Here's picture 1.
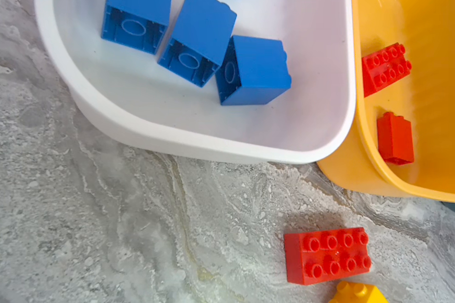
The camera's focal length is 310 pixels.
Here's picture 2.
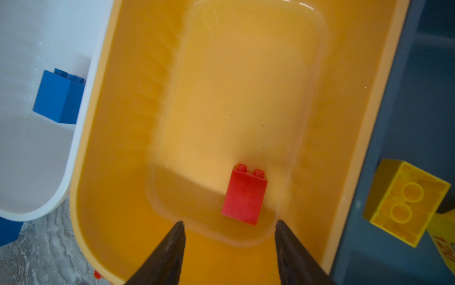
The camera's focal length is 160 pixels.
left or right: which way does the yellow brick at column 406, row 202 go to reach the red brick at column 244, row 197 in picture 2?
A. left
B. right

A

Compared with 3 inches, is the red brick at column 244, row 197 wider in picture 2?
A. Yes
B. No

B

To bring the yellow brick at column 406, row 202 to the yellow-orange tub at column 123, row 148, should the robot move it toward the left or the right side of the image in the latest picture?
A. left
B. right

A

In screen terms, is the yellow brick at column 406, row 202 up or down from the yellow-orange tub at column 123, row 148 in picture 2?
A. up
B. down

B

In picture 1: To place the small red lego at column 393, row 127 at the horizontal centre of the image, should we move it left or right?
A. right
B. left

B

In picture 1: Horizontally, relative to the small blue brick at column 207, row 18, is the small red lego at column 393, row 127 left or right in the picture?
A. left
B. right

B

